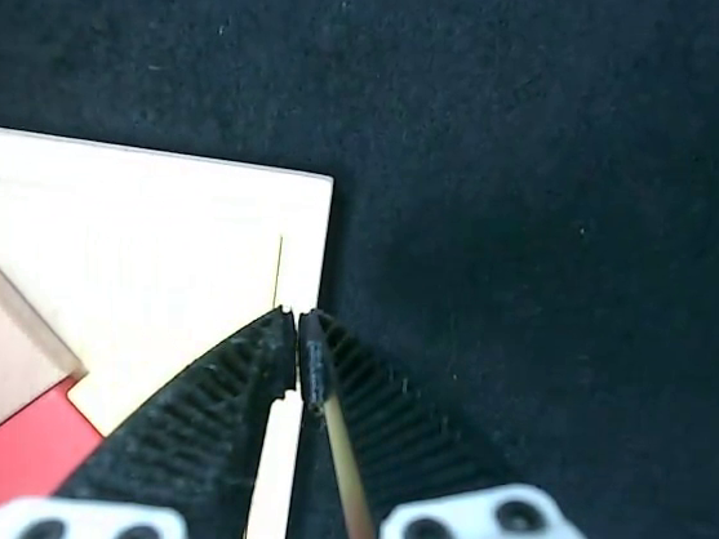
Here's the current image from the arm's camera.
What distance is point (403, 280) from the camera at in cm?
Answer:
14.7cm.
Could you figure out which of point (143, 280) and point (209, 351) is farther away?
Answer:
Point (143, 280).
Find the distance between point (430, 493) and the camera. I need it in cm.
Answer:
8.4cm.
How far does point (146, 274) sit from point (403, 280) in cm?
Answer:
6.4cm.
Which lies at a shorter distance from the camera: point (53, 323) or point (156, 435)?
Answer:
Point (156, 435).
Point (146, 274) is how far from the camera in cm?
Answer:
14.3cm.
